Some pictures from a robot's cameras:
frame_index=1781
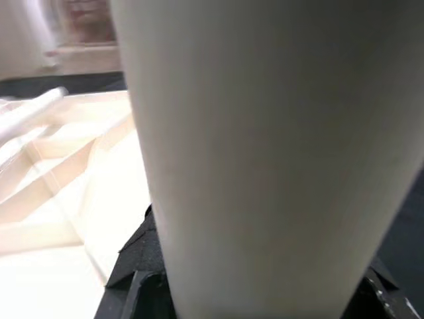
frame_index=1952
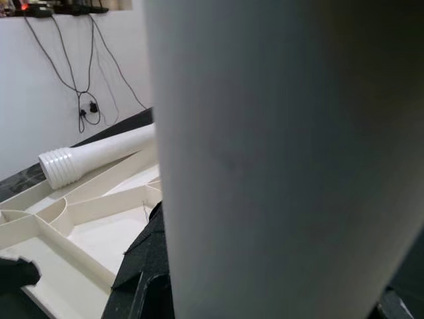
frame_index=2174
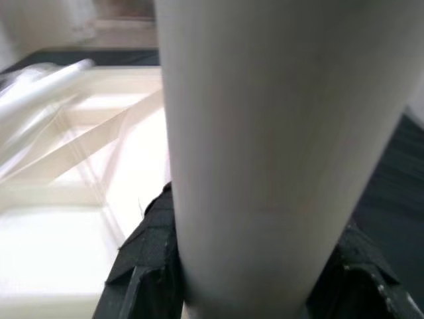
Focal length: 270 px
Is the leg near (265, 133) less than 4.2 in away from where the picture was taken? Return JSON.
{"result": true}
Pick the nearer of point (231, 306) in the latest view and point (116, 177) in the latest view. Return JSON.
{"result": "point (231, 306) in the latest view"}
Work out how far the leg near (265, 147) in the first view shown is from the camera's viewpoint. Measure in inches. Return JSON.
{"result_in": 1.8}
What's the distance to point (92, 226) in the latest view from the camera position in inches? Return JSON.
{"result_in": 10.4}
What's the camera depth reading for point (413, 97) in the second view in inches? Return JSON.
{"result_in": 1.7}
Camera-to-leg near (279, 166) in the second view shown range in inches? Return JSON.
{"result_in": 1.8}
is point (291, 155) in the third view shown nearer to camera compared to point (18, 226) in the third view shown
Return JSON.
{"result": true}
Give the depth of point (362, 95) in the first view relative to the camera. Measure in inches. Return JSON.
{"result_in": 1.6}
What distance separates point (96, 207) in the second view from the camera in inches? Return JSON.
{"result_in": 14.0}
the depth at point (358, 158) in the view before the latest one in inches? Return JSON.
{"result_in": 1.7}
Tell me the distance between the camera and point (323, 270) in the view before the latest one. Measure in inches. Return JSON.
{"result_in": 2.1}
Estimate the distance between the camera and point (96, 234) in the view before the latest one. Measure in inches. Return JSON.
{"result_in": 13.0}
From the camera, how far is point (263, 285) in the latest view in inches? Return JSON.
{"result_in": 2.2}
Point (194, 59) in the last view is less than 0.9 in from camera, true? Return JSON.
{"result": false}
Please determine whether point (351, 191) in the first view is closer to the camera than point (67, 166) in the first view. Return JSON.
{"result": true}
